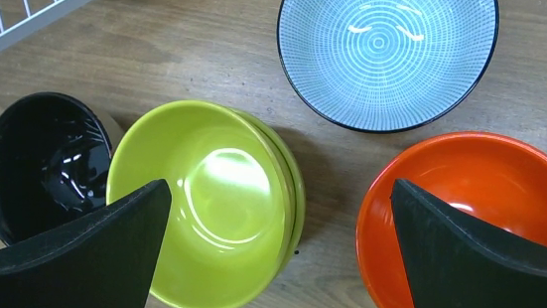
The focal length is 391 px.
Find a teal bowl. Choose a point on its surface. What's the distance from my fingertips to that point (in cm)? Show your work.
Where the fingertips would meet: pixel (278, 190), depth ≈ 14.9 cm
Teal bowl: pixel (386, 21), depth ≈ 24.3 cm
Forward = object depth − fingertip depth = 24.3 − 14.9 = 9.4 cm
Right of the fingertips ≈ 6.4 cm
Down from the fingertips ≈ -9.3 cm
Straight-line distance = √(forward² + right² + down²) = √(9.4² + 6.4² + (-9.3)²) = 14.7 cm
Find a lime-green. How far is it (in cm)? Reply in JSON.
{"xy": [208, 216], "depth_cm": 25.0}
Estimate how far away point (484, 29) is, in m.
0.19
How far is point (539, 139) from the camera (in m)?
0.23
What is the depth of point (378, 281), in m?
0.20
